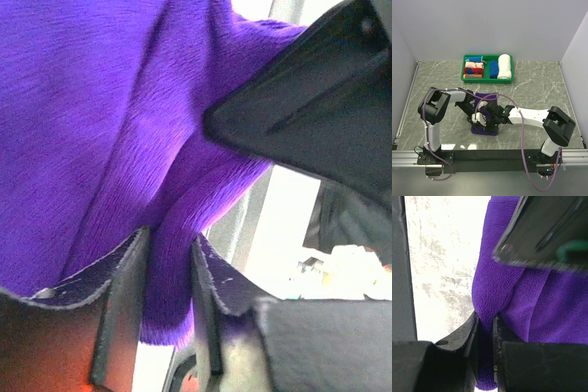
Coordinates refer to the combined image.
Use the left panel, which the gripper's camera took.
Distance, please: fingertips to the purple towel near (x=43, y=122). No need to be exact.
approximately 3 inches
